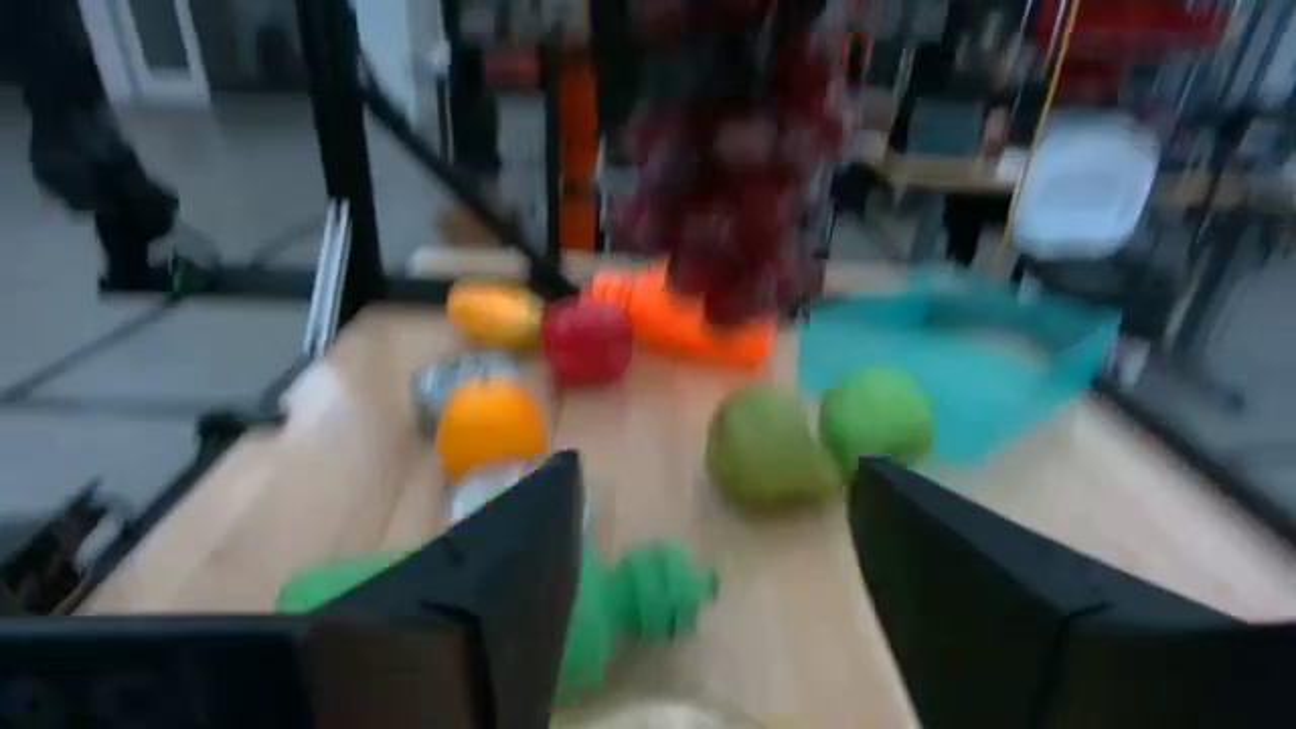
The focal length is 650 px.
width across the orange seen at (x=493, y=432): 0.069 meters
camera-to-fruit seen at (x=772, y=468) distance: 0.392 meters
